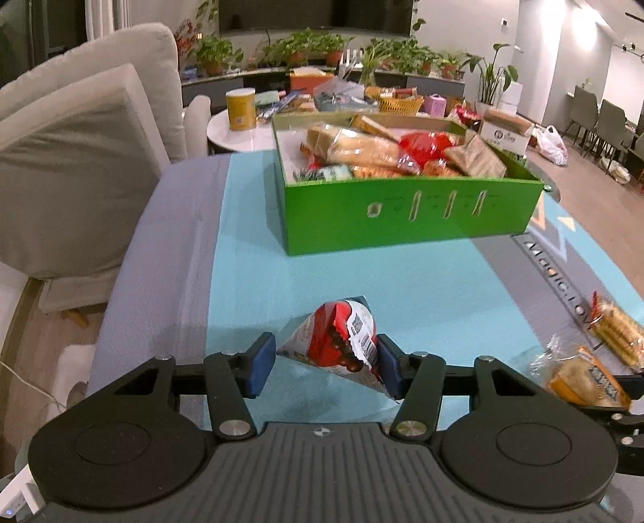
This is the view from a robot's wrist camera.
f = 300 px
1. What is the depth value of the spot at column 448, row 87?
2.25 meters
2. Say how far the spot at column 343, row 53 is from the spot at column 132, row 103.
2.37 meters
3. How far into the scene is the spot at column 220, row 67, counting from the camera?
1.79 meters
4. Between the spot at column 483, row 42 and the spot at column 541, row 404, what's the distance?
3.54 meters
5. Okay, the spot at column 132, row 103 versus the spot at column 186, row 506: which one's closer to the camera?
the spot at column 186, row 506
6. Estimate the distance from the camera to the spot at column 343, row 53.
2.02 meters
